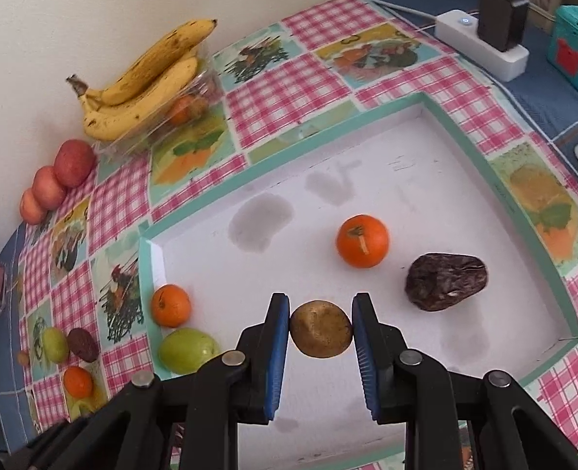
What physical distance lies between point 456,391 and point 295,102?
287 mm

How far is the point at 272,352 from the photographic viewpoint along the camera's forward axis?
0.269 feet

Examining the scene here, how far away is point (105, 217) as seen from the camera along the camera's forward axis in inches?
13.16

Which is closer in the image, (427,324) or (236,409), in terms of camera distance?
(236,409)

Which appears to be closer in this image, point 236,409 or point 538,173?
point 236,409

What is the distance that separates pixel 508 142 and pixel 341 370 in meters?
0.234

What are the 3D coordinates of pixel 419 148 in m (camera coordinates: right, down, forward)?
(0.108, -0.072, 0.224)

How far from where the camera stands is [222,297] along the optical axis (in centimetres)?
23.8

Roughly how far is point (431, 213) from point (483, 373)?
123mm

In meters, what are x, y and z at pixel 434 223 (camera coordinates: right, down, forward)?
(0.106, -0.008, 0.199)

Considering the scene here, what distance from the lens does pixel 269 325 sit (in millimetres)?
95

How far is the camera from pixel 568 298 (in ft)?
0.400

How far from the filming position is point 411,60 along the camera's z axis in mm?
257

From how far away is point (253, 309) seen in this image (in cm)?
22.4

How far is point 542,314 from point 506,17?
10.40 inches

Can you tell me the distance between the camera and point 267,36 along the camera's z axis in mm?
369

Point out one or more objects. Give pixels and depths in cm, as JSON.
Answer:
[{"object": "small brown-yellow fruit", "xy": [321, 329], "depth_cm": 10.6}]
